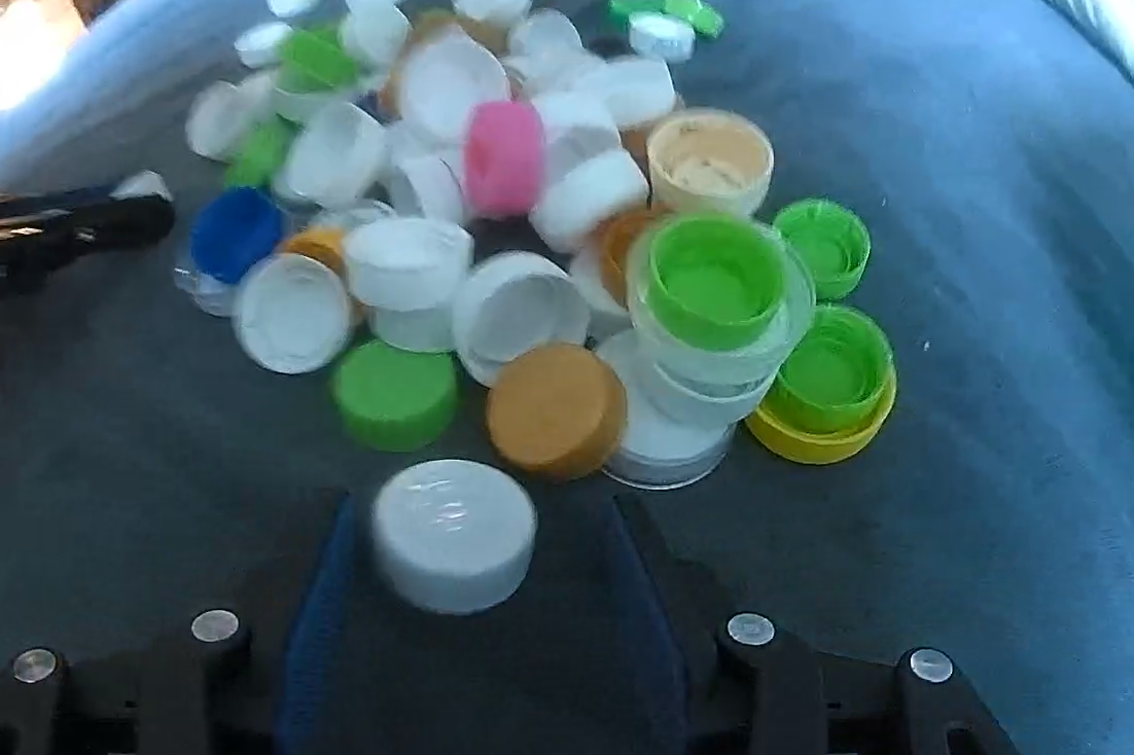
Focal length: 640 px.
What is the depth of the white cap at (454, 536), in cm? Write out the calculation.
Physical size ≈ 3.0 cm
Edges: (371, 536), (534, 536)
Size in pixels = 534 − 371 = 163 px
Distance from the camera = focal length × physical size / size in pixels = 640 × 3.0 / 163 = 11.8 cm
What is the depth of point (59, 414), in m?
0.171
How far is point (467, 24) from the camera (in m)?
0.239
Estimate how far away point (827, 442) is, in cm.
12.5
